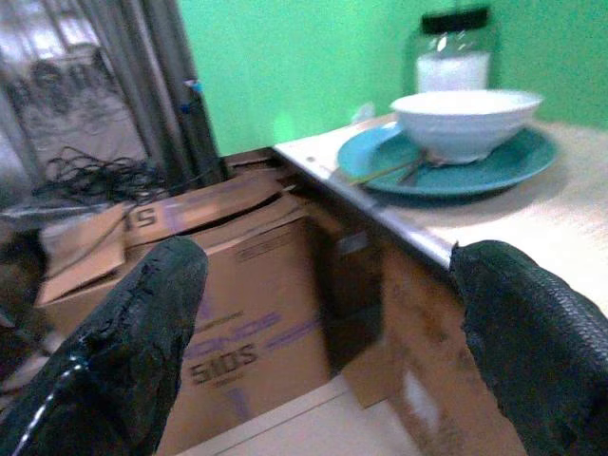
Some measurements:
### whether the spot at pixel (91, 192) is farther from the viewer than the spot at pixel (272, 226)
yes

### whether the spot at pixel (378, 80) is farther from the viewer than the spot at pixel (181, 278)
yes

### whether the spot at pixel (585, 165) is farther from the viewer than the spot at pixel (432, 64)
no

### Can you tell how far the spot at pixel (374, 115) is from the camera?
Estimated at 25.9 inches.

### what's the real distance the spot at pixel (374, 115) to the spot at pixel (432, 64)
About 4.8 inches, straight-line.

